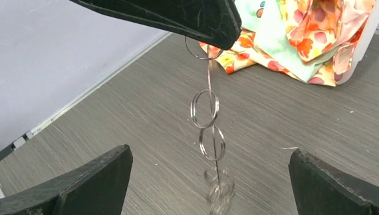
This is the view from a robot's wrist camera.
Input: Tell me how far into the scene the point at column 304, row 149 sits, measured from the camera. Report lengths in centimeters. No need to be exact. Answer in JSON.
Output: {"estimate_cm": 43}
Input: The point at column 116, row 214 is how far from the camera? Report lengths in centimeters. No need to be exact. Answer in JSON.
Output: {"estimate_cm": 13}
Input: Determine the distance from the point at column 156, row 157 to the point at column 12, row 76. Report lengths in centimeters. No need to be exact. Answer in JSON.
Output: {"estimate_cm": 37}
